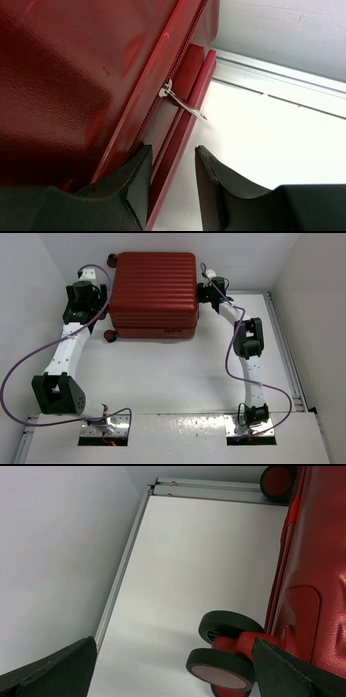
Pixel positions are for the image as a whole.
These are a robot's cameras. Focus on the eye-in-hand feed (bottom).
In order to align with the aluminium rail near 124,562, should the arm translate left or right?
Left

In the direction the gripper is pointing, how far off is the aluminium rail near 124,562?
Roughly 12.5 inches

